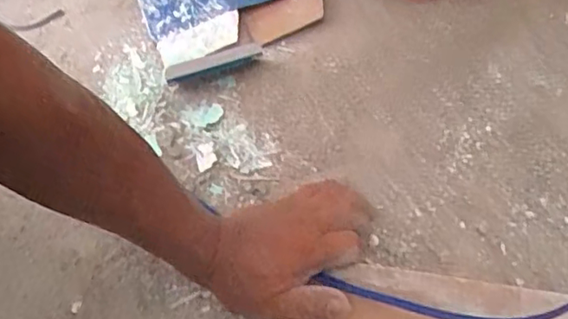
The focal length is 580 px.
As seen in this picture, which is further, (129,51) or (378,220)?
(129,51)

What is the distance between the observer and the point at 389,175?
55.1 centimetres

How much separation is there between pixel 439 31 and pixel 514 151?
17.9 centimetres

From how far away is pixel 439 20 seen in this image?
0.65 m

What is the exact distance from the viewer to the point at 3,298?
0.55m

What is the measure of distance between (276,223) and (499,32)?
0.35 metres

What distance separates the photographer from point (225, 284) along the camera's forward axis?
469 mm

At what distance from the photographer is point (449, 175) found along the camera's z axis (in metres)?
0.54

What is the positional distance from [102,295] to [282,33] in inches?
12.73

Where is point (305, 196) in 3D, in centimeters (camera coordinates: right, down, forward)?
(2.0, 3.3, 52.5)

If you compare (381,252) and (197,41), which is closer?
(381,252)

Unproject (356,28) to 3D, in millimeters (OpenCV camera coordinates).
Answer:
(83, -151, 654)

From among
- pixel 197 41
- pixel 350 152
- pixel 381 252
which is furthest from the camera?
pixel 197 41

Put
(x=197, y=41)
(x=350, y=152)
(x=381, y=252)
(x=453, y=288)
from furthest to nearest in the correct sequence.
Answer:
(x=197, y=41)
(x=350, y=152)
(x=381, y=252)
(x=453, y=288)

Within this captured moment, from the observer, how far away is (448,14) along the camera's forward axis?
25.79 inches

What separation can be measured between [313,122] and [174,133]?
0.461ft

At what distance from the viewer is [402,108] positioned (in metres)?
0.59

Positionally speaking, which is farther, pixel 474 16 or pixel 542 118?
pixel 474 16

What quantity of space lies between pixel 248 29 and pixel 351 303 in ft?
1.13

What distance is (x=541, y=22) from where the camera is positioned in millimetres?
633

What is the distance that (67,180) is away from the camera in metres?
0.40

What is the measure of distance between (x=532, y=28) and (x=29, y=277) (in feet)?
1.87

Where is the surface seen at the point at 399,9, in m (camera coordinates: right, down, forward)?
(0.137, -0.178, 0.667)
